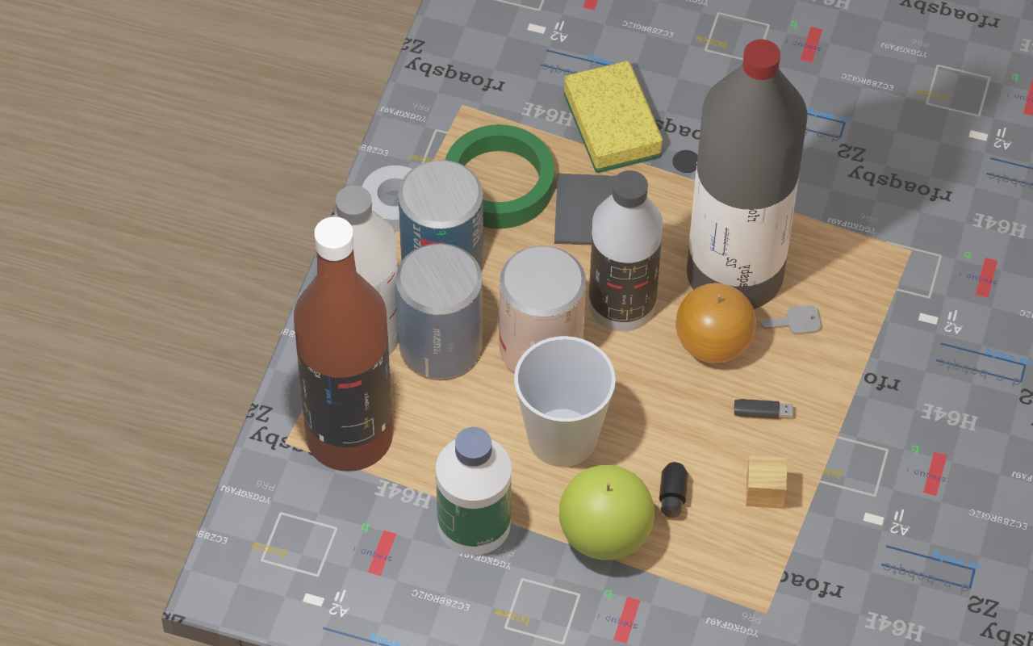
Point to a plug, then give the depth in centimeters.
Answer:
(673, 488), 245.8 centimeters

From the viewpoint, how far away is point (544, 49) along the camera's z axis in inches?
108.39

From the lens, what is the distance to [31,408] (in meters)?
3.419

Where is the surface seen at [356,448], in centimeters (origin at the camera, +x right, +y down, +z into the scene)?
(-13.6, 10.7, 246.3)

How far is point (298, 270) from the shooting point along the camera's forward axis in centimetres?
353.2

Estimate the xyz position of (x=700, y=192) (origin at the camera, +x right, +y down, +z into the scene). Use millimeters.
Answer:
(158, -112, 2484)

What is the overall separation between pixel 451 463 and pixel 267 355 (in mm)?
1123

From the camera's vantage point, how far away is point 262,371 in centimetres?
345.1

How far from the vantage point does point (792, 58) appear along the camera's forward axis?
274.9 centimetres

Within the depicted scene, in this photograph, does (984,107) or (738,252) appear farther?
(984,107)

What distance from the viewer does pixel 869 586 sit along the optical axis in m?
2.434

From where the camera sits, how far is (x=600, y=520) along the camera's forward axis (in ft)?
7.842

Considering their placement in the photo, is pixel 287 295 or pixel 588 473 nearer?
pixel 588 473

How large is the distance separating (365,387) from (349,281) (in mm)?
125

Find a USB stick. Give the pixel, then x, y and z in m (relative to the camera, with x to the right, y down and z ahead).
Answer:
[762, 408], at (0.214, 0.075, 2.519)

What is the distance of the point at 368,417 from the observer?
2.431 metres

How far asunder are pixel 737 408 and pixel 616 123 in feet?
1.033

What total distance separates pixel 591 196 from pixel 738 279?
0.183 m
